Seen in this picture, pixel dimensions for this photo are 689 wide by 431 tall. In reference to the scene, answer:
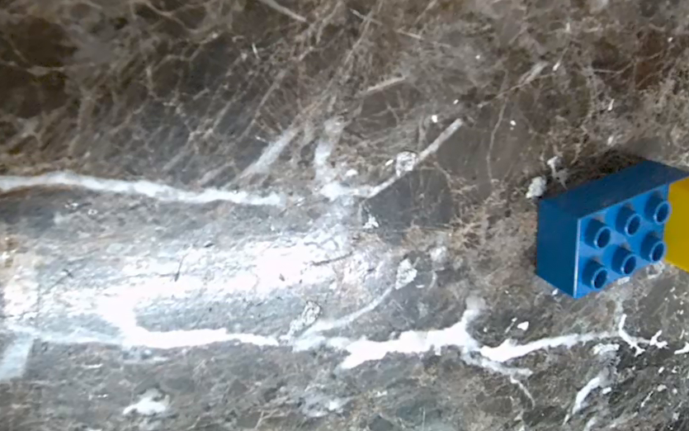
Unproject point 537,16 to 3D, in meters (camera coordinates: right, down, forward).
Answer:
(0.066, -0.065, 0.192)

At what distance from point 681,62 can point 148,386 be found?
0.24m

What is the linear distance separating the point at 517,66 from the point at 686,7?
9.1 cm

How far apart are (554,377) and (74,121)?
22.8cm

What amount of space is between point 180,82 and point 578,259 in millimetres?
157

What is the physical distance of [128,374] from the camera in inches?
6.38

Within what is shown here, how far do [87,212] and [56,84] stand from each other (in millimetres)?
32

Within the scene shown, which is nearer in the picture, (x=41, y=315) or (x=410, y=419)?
(x=41, y=315)

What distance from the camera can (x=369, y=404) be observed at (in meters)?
0.21

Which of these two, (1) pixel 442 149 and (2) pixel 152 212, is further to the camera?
(1) pixel 442 149

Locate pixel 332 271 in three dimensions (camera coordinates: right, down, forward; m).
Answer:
(-0.005, 0.016, 0.186)

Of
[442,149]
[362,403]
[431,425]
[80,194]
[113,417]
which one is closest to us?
[80,194]

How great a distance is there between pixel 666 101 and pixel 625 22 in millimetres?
46

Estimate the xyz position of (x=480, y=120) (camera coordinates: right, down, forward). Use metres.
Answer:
(0.047, -0.032, 0.196)

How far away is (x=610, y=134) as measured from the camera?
23.2cm

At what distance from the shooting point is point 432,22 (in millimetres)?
172

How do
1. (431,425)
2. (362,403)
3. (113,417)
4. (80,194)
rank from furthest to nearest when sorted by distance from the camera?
1. (431,425)
2. (362,403)
3. (113,417)
4. (80,194)

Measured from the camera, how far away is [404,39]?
0.17 m

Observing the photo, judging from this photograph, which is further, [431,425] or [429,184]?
[431,425]

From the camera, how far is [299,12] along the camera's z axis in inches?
5.89

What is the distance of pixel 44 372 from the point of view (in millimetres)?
149

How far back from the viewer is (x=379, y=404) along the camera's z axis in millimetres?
218

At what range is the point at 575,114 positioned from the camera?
21.8 centimetres
